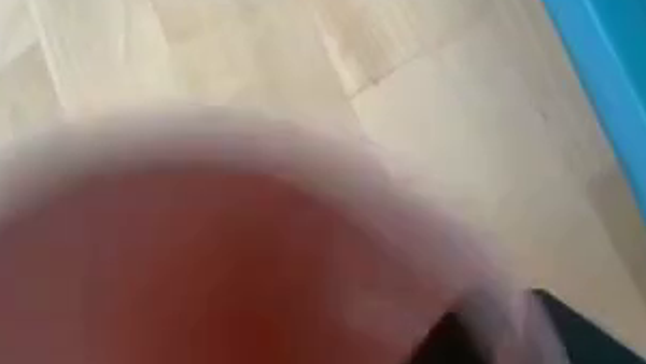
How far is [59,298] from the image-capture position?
4.69 inches

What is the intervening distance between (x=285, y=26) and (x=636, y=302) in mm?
110

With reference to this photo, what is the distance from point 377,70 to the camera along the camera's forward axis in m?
0.171

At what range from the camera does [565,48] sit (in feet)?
0.476

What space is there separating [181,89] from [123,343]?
0.088 m

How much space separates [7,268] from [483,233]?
0.310ft

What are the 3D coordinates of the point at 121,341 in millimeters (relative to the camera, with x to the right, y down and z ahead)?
(-35, 28, 129)

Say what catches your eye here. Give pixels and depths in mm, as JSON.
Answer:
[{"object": "cup", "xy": [225, 324], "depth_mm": 143}]

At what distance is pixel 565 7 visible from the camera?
14.3 cm

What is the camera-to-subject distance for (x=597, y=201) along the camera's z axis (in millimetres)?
145

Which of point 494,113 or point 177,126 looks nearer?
point 494,113

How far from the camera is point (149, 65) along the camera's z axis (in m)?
0.204

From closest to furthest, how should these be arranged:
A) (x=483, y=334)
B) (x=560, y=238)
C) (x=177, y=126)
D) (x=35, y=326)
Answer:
(x=483, y=334) < (x=35, y=326) < (x=560, y=238) < (x=177, y=126)

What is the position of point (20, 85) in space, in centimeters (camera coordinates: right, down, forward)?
(-8.9, -2.9, 22.6)

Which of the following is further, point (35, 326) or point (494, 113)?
point (494, 113)

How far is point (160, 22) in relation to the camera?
20.3 centimetres

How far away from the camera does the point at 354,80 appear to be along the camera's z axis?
0.174m

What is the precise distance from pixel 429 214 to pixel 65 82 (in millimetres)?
120
